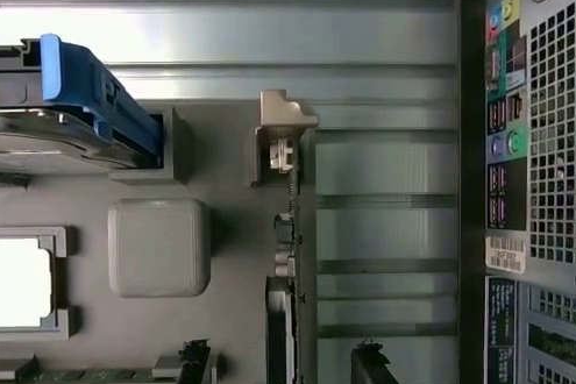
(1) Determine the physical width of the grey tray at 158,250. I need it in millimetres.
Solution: 29 mm
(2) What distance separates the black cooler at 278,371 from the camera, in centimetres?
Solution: 20.0 cm
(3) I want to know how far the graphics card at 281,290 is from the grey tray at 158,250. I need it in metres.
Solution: 0.084 m
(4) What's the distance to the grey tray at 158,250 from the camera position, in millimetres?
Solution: 132 mm
